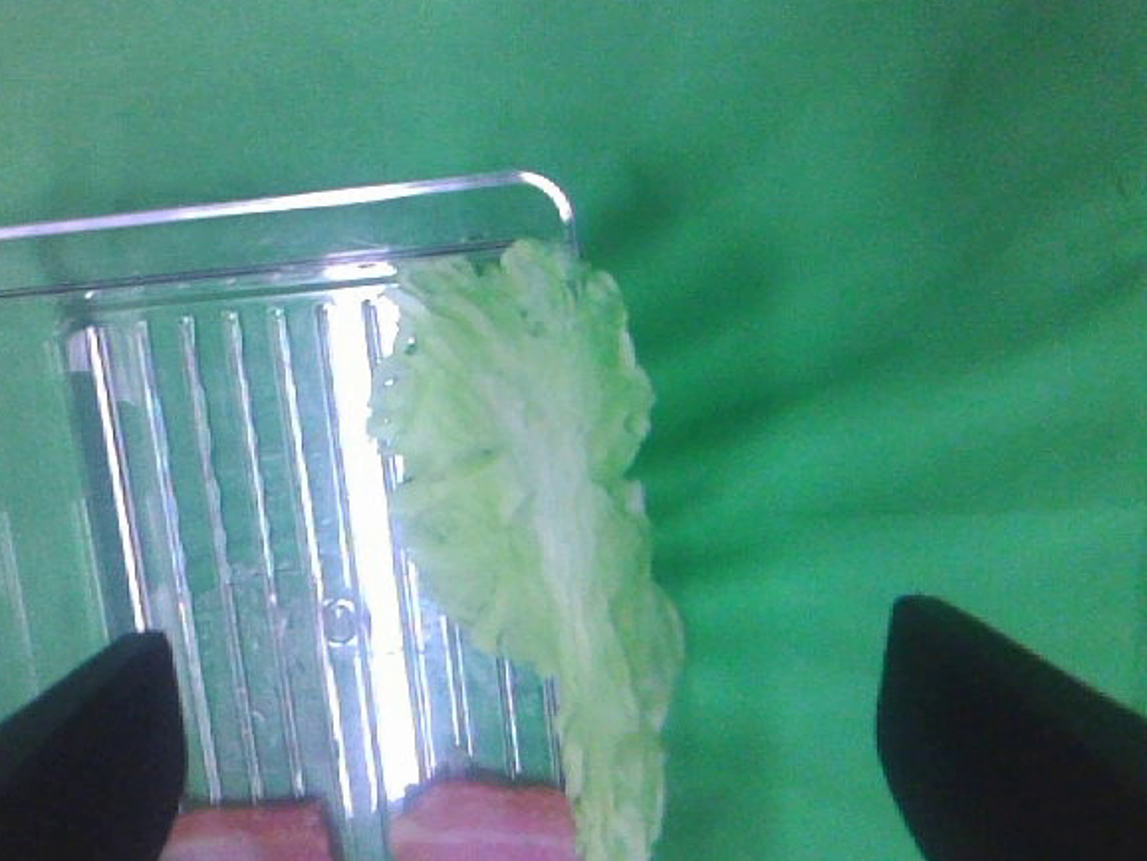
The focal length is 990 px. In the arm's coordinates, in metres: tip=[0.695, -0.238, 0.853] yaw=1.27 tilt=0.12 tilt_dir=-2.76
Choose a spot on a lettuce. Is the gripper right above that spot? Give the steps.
Lettuce: at (509, 395)
Spot straight below the gripper: (532, 497)
Offset right in the picture: about -0.004 m
Offset up in the picture: about 0.020 m
Picture right, in the arm's axes = (cos(yaw), sin(yaw)) = (cos(1.27), sin(1.27)) = (0.296, 0.955)
Picture up, in the arm's axes = (-sin(yaw), cos(yaw)) = (-0.955, 0.296)
Move = offset right * picture right + offset up * picture up = -0.004 * (0.296, 0.955) + 0.020 * (-0.955, 0.296) = (-0.020, 0.002) m
New position = tip + move = (0.695, -0.238) + (-0.020, 0.002) = (0.675, -0.236) m
Length of the move = sqrt((-0.020)^2 + 0.002^2) = 0.02010 m
Lined up (within 0.02 m)? 0.02010 >= 0.02, so no
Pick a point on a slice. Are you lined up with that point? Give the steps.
Slice: at (483, 850)
Spot straight below the gripper: (532, 497)
Offset right in the picture: about -0.011 m
Offset up in the picture: about -0.098 m
Picture right, in the arm's axes = (cos(yaw), sin(yaw)) = (cos(1.27), sin(1.27)) = (0.296, 0.955)
Picture up, in the arm's axes = (-sin(yaw), cos(yaw)) = (-0.955, 0.296)
Move = offset right * picture right + offset up * picture up = -0.011 * (0.296, 0.955) + (-0.098) * (-0.955, 0.296) = (0.090, -0.040) m
New position = tip + move = (0.695, -0.238) + (0.090, -0.040) = (0.785, -0.278) m
Length of the move = sqrt(0.090^2 + (-0.040)^2) = 0.098 m
Lined up (within 0.02 m)? 0.098 >= 0.02, so no
